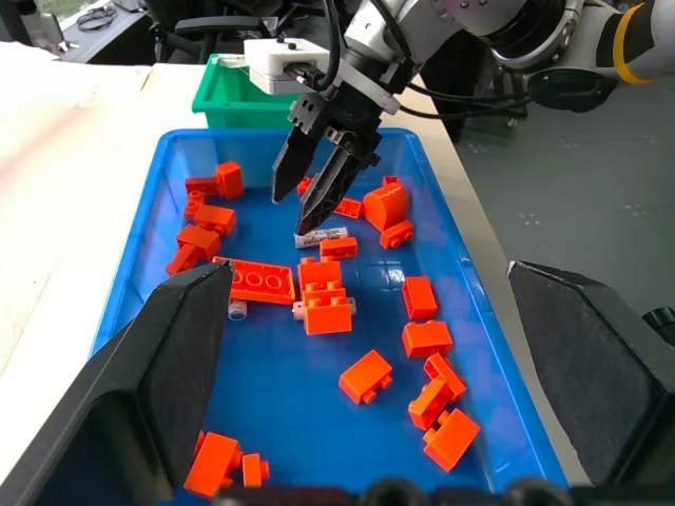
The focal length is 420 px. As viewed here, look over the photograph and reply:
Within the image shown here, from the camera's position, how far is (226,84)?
0.473 meters

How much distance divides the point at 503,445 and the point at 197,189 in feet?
1.050

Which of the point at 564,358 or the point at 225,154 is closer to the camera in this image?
the point at 564,358

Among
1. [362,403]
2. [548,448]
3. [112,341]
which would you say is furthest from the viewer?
[362,403]

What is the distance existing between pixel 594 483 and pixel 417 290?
0.245m

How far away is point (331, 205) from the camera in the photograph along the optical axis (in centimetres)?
32.1

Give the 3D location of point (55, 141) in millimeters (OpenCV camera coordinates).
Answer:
(-316, -128, 463)

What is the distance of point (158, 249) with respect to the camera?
306 mm

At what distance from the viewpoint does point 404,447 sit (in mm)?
247

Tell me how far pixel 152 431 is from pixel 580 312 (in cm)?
7.5

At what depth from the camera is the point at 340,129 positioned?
0.285 m

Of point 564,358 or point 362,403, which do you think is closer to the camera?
point 564,358

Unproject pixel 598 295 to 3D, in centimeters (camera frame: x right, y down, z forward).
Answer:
(4.7, 0.7, 7.5)

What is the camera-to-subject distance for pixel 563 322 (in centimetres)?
8.0

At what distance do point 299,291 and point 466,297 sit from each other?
0.126m

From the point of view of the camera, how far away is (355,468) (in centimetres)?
23.8

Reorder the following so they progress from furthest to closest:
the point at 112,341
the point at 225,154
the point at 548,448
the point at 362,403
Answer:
the point at 225,154 → the point at 362,403 → the point at 548,448 → the point at 112,341

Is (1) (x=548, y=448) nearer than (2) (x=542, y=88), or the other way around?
(1) (x=548, y=448)

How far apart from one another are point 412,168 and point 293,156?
0.366 ft

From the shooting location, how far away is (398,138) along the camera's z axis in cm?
39.8

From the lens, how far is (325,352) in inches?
11.41

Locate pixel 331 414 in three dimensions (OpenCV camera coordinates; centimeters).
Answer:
(-0.3, 10.0, 26.0)

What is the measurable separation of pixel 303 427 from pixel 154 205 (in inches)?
7.42
